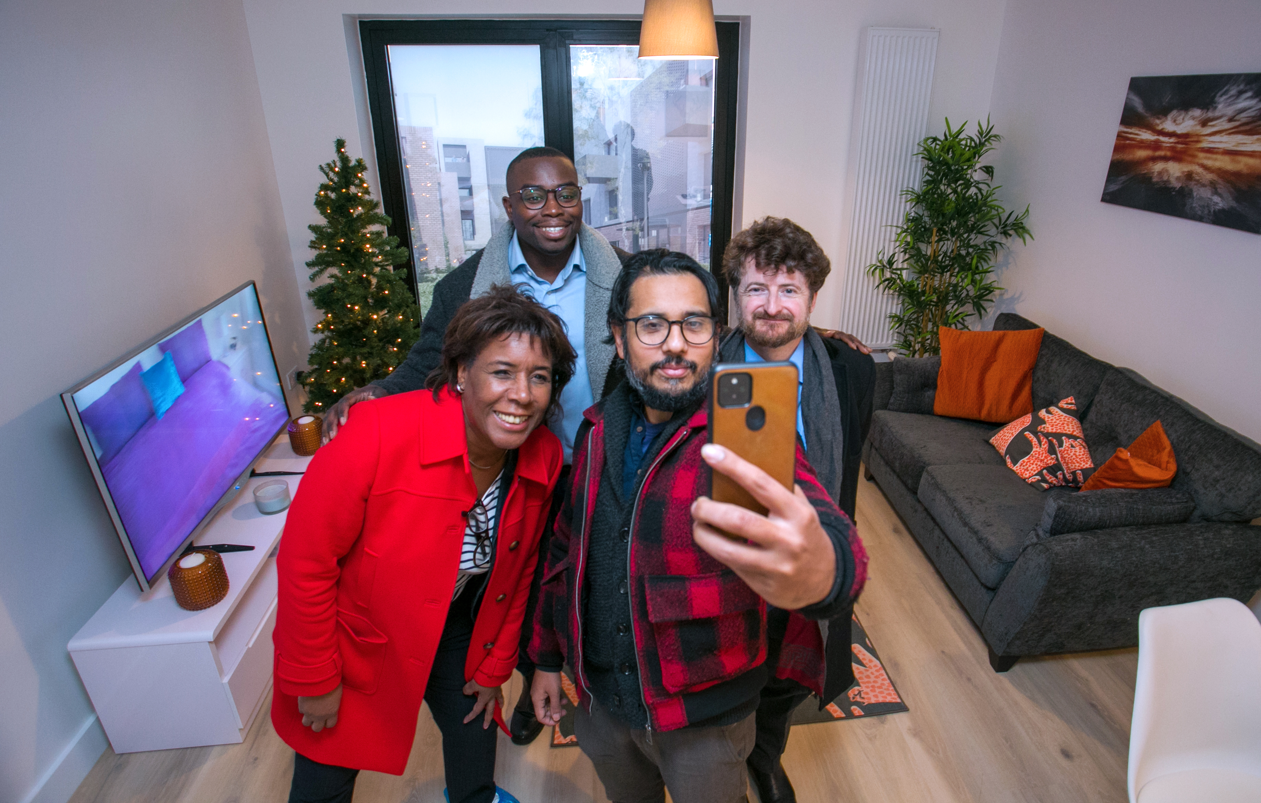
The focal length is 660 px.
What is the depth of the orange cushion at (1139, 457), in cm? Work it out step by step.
Edges: (1080, 491), (1163, 430)
Real span: about 36.0 cm
Span in the image = sqrt((1163 - 1080)^2 + (491 - 430)^2) = 103 px
Depth = focal length * real span / span in the image = 660 * 36.0 / 103 = 230.7 cm
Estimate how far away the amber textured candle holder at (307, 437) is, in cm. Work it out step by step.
Edges: (305, 414), (305, 456)
Real span: about 18.0 cm
Span in the image = 456 - 414 = 42 px
Depth = focal length * real span / span in the image = 660 * 18.0 / 42 = 282.9 cm
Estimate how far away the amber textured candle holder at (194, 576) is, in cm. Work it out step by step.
Edges: (188, 554), (206, 608)
Real span: about 17.0 cm
Span in the image = sqrt((206 - 188)^2 + (608 - 554)^2) = 57 px
Depth = focal length * real span / span in the image = 660 * 17.0 / 57 = 196.8 cm
